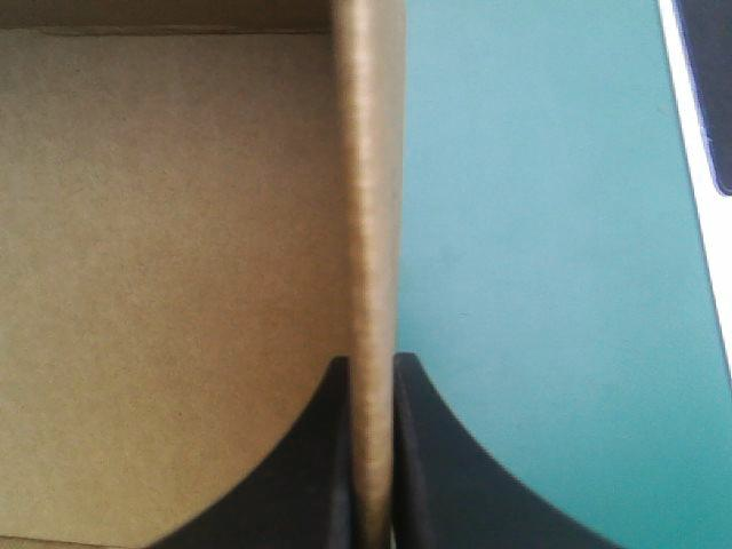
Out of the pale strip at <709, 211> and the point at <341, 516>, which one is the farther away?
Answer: The pale strip at <709, 211> is the more distant one.
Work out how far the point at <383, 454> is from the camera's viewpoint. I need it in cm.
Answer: 7.7 cm or so.
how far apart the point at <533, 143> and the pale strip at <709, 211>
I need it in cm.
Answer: That's roughly 8.9 cm.
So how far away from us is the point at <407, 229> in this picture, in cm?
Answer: 26.3 cm.
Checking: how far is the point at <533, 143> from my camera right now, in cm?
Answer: I'd estimate 26.8 cm.
